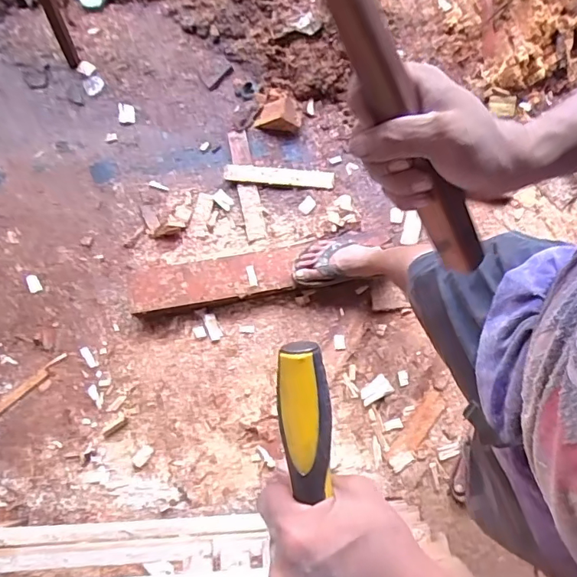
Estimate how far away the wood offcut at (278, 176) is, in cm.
133.6
